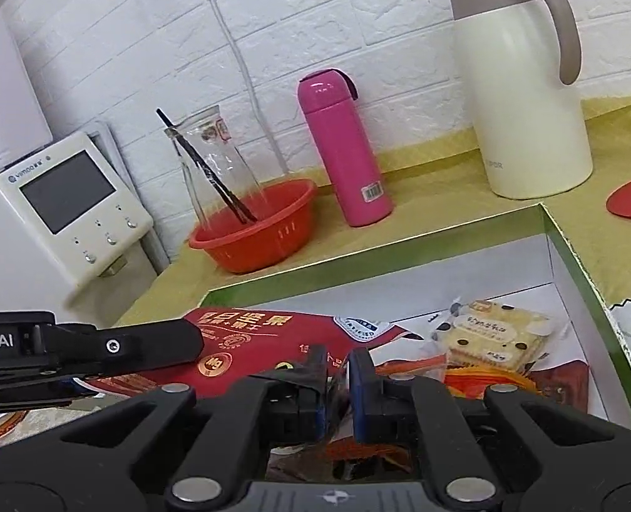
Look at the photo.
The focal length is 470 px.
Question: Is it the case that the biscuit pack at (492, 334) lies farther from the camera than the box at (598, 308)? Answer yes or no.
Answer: Yes.

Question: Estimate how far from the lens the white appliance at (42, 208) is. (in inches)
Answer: About 24.3 inches from the camera.

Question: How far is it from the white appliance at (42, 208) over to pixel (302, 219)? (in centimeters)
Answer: Roughly 40.1 centimeters.

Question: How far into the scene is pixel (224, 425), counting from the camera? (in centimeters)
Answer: Maybe 7.4 centimeters.

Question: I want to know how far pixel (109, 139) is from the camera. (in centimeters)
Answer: I'd say 74.4 centimeters.

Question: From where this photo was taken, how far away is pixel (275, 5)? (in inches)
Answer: 22.1 inches.

